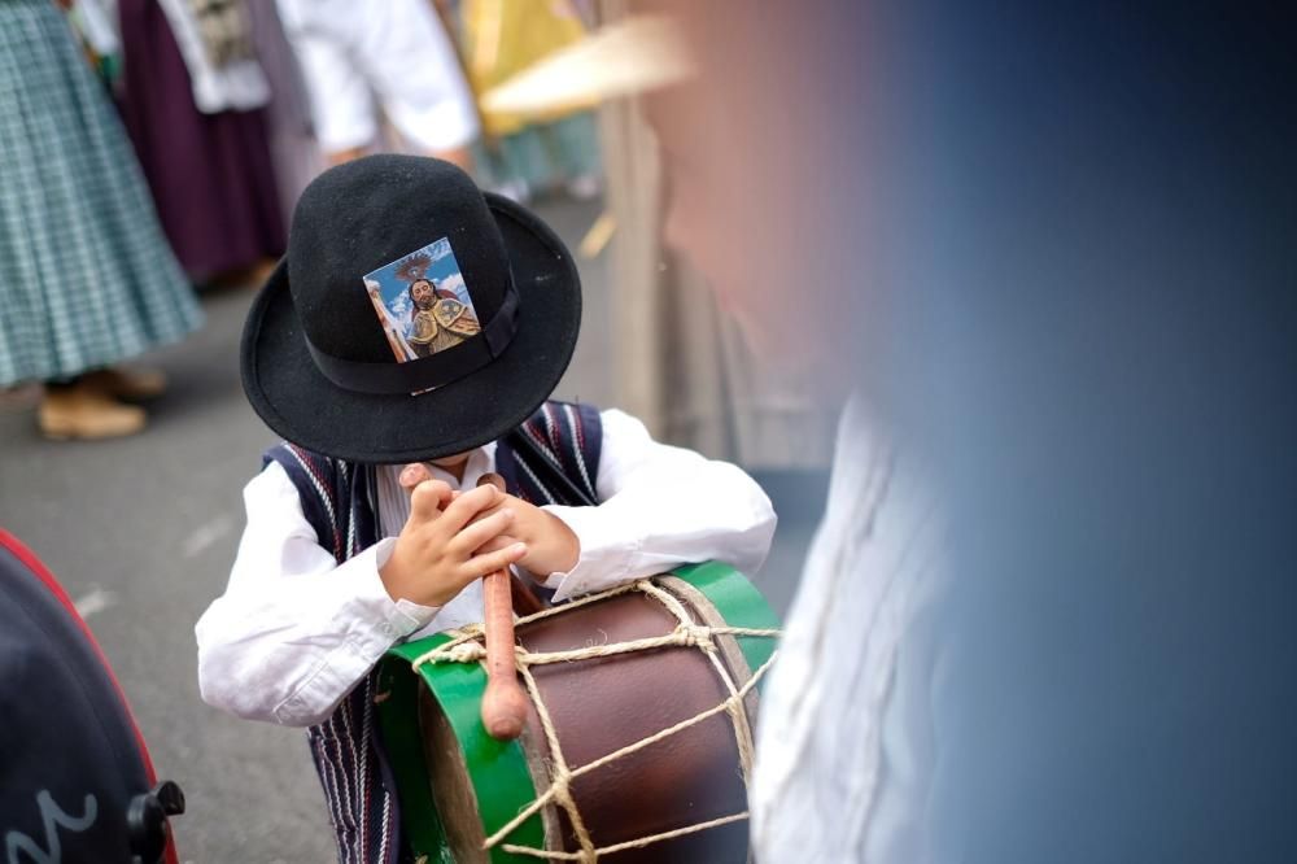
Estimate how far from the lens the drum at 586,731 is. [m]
The depth of the drum at 586,731 is 1.60 m.
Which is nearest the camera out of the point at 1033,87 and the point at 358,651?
Of the point at 1033,87 and the point at 358,651, the shallower in depth is the point at 1033,87.
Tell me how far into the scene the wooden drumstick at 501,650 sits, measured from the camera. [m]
From the viewpoint of this photo, the wooden drumstick at 501,650 is 1.58 m away.
